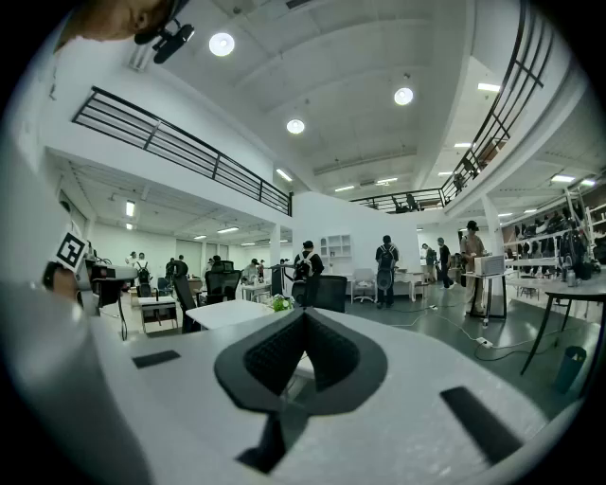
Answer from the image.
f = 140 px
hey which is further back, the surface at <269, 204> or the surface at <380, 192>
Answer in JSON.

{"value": "surface at <380, 192>"}

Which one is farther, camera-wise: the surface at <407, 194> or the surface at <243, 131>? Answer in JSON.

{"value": "surface at <407, 194>"}

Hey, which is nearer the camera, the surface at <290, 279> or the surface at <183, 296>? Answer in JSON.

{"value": "surface at <183, 296>"}

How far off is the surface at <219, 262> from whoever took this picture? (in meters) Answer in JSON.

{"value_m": 1.75}

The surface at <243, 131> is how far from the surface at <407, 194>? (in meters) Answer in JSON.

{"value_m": 6.62}

